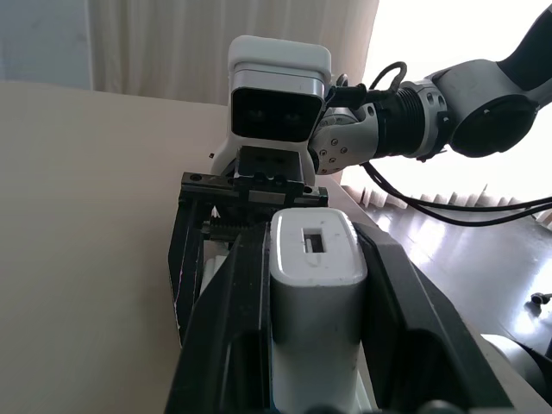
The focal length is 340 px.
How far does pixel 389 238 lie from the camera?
0.08 metres

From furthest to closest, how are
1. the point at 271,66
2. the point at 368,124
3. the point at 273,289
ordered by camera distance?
the point at 368,124 → the point at 271,66 → the point at 273,289

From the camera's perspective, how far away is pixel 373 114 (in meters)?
0.27

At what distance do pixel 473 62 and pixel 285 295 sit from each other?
0.31 m

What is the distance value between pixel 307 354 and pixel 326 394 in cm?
1.6

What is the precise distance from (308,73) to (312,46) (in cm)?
1.4

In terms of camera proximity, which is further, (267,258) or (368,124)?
(368,124)

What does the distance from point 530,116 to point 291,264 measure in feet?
0.96

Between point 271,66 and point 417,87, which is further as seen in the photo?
point 417,87

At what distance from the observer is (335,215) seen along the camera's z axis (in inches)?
3.75

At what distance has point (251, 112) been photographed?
0.521 ft

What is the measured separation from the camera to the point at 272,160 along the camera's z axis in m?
0.18

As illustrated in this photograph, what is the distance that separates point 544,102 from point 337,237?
0.29 meters

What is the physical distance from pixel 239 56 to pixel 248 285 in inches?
4.27

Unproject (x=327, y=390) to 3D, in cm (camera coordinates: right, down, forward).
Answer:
(1.3, 4.7, 8.6)

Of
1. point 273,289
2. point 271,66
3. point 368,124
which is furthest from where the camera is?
point 368,124

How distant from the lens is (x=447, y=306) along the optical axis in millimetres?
64

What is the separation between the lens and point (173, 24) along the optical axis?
1.04 metres

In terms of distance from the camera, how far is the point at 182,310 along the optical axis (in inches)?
5.13

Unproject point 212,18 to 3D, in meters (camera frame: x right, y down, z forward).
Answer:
(-0.193, -0.590, 1.046)

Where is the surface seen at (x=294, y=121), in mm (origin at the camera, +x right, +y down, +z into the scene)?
(9, -42, 163)

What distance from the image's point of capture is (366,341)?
76mm

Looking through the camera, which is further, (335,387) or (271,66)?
(271,66)
